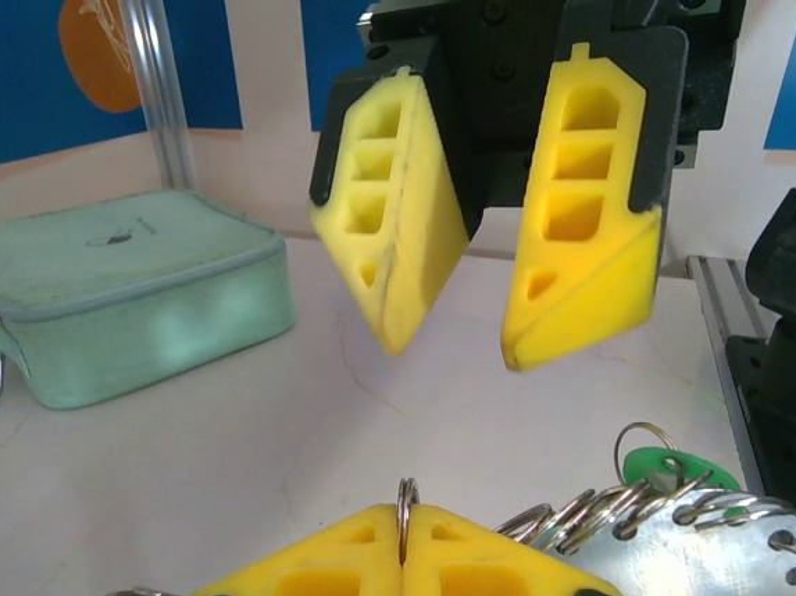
(1) How far should the end effector advance along its axis to be level with the mint green pouch? Give it in centimetres.
Solution: 28.9
(2) Must the end effector translate rightward to align with the mint green pouch?
Solution: no
